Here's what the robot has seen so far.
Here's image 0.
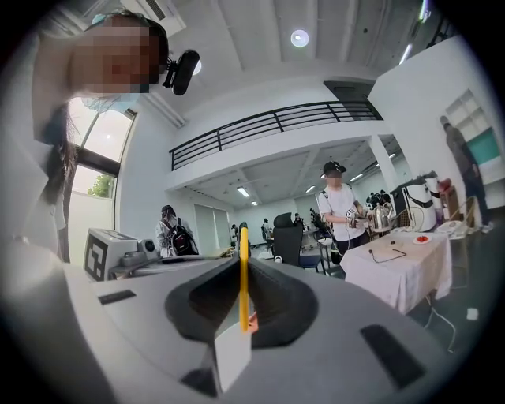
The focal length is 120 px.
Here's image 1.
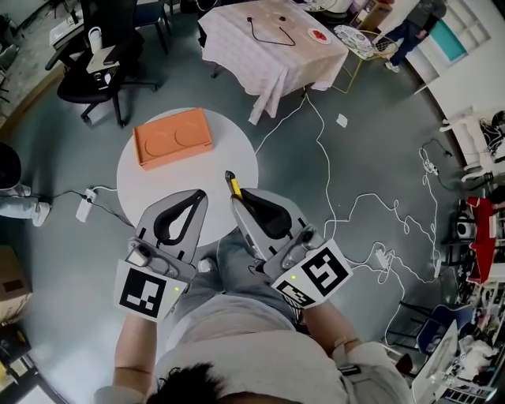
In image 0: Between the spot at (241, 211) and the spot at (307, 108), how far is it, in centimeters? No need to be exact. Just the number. 462
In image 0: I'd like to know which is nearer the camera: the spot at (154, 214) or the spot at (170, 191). spot at (154, 214)
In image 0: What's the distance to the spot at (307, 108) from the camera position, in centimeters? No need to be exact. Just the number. 249
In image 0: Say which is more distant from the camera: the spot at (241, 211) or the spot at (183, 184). spot at (241, 211)
